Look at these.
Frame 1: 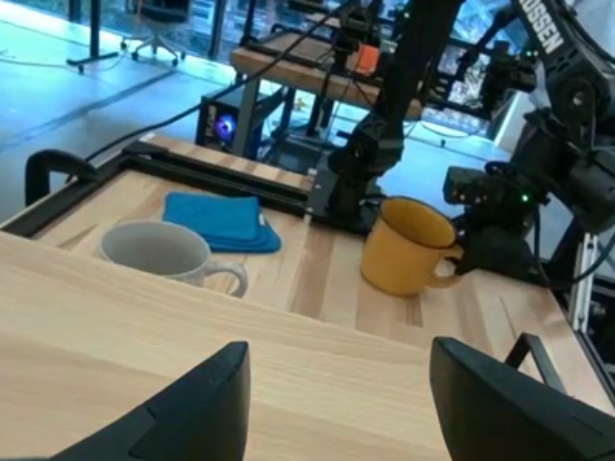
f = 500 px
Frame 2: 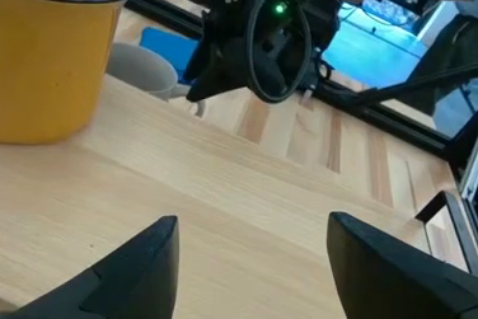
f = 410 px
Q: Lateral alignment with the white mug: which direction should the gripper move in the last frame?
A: Left.
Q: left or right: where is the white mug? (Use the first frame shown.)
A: Left.
